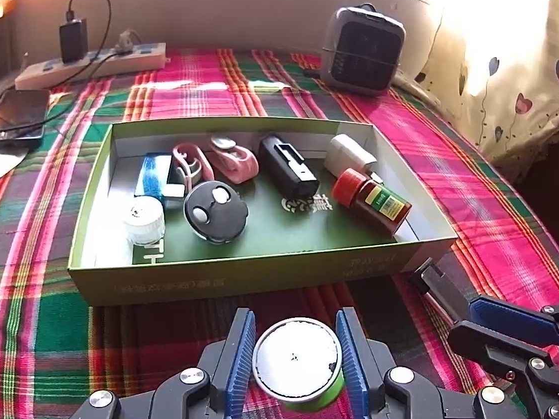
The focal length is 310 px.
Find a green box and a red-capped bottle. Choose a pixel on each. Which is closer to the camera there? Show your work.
Green box: at (300, 261), depth ≈ 16.1 cm
Red-capped bottle: at (356, 191), depth ≈ 22.1 cm
Comparison: 16.1 < 22.1
Answer: green box
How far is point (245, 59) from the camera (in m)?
0.465
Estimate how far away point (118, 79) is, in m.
0.344
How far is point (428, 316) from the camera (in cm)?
19.2
